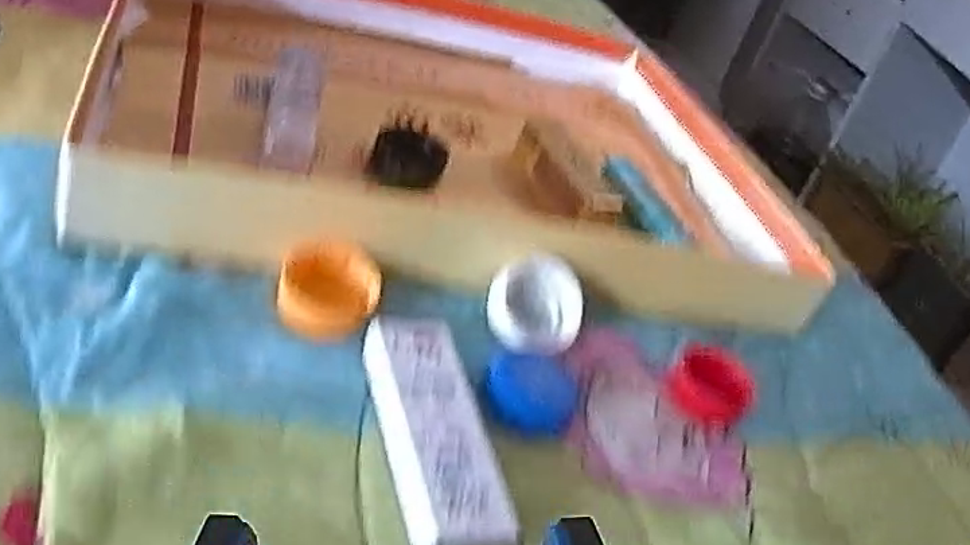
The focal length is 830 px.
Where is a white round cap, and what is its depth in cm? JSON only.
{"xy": [536, 303], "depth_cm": 27.8}
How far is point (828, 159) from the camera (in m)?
1.489
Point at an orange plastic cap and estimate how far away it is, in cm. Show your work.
Location: (328, 284)
Endpoints: (276, 290), (381, 290)
Size in the image = 381 − 276 = 105 px
True size ≈ 3.3 cm
Distance from the camera = focal length × true size ÷ size in the image = 830 × 3.3 ÷ 105 = 26.1 cm
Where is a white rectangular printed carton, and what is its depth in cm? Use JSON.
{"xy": [436, 463], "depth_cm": 21.0}
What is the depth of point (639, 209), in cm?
35.6
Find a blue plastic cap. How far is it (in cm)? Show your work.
Location: (528, 394)
Endpoints: (480, 389), (580, 403)
Size in the image = √((580 − 480)² + (403 − 389)²) = 101 px
True size ≈ 3.1 cm
Distance from the camera = focal length × true size ÷ size in the image = 830 × 3.1 ÷ 101 = 25.5 cm
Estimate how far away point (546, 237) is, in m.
0.274
